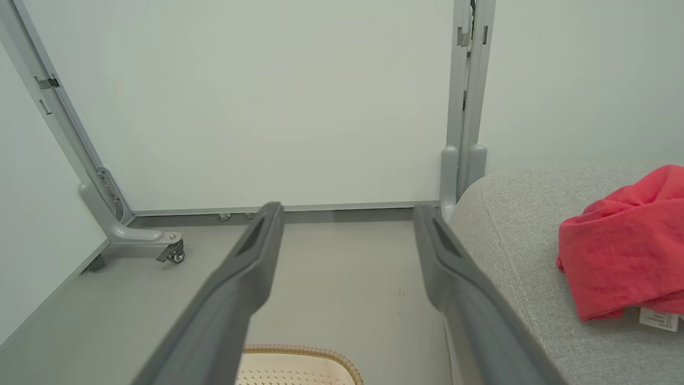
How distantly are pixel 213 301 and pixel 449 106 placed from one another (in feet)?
2.482

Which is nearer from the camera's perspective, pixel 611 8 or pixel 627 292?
pixel 627 292

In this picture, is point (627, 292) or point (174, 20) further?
point (174, 20)

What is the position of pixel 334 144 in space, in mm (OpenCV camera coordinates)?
(-19, -119, 818)

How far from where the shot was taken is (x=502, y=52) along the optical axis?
669 mm

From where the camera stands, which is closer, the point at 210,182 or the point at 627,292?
the point at 627,292

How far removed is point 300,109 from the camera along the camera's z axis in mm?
777

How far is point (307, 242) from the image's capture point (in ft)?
2.978

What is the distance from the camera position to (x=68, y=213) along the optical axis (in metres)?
0.767

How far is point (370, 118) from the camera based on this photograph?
2.538 ft

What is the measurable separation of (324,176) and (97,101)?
2.013 ft

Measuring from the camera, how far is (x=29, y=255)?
0.675 m

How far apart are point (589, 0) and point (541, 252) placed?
0.567 m

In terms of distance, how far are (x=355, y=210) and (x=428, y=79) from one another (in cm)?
44.3

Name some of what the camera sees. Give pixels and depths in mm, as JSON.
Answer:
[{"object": "seat", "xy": [523, 226], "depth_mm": 376}]

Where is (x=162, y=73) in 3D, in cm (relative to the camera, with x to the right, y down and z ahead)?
(-42.6, -28.2, 75.6)

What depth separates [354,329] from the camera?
0.668 metres

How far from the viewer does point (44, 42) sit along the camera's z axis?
733 millimetres
